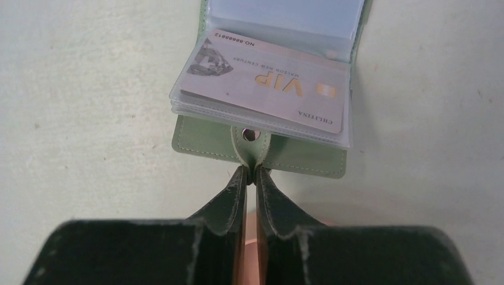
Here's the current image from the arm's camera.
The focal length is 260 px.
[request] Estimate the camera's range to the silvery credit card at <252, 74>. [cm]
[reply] 14.1 centimetres
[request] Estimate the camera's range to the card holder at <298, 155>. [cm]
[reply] 15.1 centimetres
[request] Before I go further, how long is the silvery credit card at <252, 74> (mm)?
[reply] 85 millimetres
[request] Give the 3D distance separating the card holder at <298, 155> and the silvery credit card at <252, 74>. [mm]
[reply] 54 millimetres
